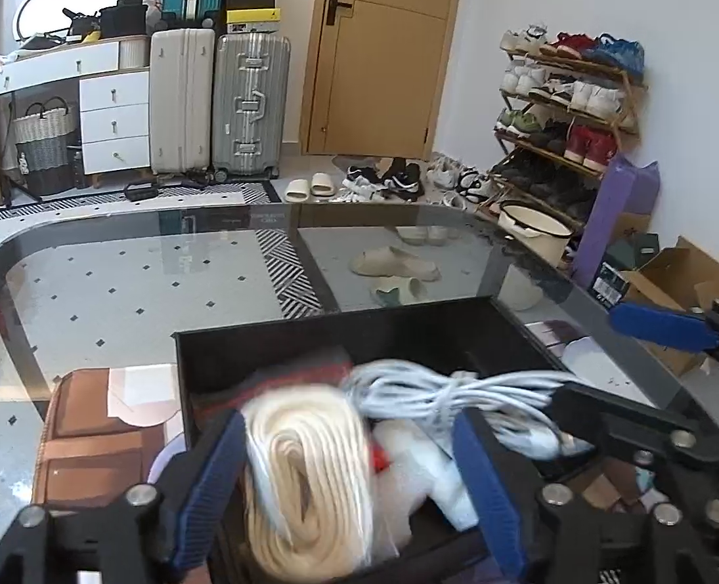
Find the black open box. Give the pixel, then the depth in millimetres.
<340, 320>, 192 millimetres
For the surface at <358, 418> and the surface at <566, 201>, whose distance to the camera is larger?
It would be the surface at <566, 201>.
